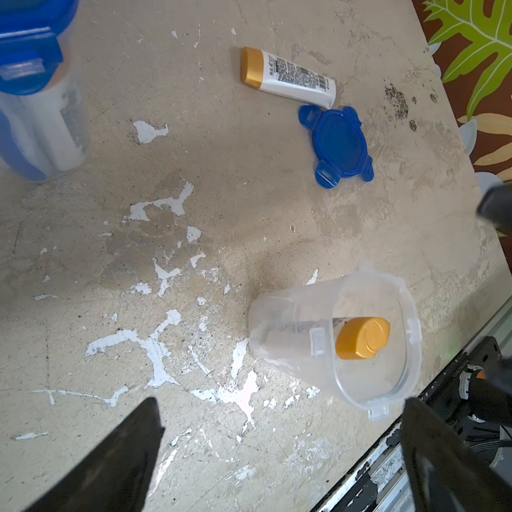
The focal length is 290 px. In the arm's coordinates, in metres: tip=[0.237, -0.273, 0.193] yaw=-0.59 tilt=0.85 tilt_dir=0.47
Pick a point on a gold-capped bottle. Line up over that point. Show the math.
Gold-capped bottle: at (362, 338)
Going straight down, the gripper lands at: (181, 362)
Error right in the picture ≈ 0.094 m
Error up in the picture ≈ 0.020 m
Picture right, in the arm's axes = (cos(yaw), sin(yaw)) = (cos(-0.59), sin(-0.59)) = (0.831, -0.556)
Picture up, in the arm's axes = (-sin(yaw), cos(yaw)) = (0.556, 0.831)
Move = error right × picture right + error up × picture up = 0.094 × (0.831, -0.556) + 0.020 × (0.556, 0.831) = (0.089, -0.036) m
Goal = tip + move = (0.237, -0.273) + (0.089, -0.036) = (0.326, -0.309) m
Length of the move = √(0.089² + (-0.036)²) = 0.096 m
Lined up to begin with (within 0.02 m)? 0.096 ≥ 0.02, so no
